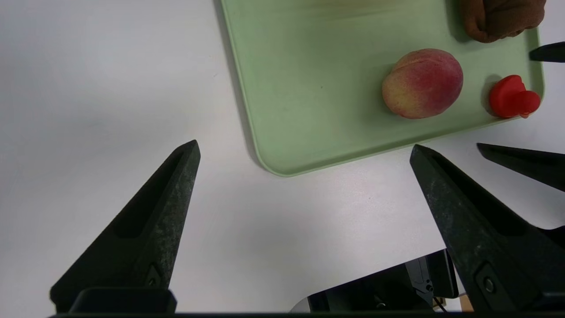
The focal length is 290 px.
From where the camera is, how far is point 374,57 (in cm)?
32.6

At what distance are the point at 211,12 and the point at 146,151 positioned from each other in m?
0.156

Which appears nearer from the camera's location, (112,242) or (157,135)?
(112,242)

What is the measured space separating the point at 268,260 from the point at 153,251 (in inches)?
9.96

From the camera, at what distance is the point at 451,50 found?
346 millimetres

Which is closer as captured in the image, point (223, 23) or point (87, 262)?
point (87, 262)

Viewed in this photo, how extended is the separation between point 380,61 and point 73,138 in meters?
0.332

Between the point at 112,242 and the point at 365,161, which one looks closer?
the point at 112,242

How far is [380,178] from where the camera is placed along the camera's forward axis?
337 millimetres

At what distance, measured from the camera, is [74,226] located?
10.80 inches

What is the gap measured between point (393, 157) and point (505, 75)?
0.188m

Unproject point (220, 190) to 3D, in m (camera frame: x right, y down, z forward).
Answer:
(-0.065, 0.031, 0.301)

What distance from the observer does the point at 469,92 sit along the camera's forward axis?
0.353 m

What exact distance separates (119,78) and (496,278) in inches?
12.43

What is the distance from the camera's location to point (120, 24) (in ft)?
0.899

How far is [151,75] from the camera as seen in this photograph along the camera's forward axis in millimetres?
282

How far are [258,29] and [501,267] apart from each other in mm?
291

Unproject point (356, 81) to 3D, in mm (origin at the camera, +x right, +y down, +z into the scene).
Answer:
(85, -90, 323)

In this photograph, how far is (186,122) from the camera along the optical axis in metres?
0.291

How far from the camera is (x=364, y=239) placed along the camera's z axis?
33.7 centimetres

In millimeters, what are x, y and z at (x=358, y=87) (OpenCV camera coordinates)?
(87, -84, 324)
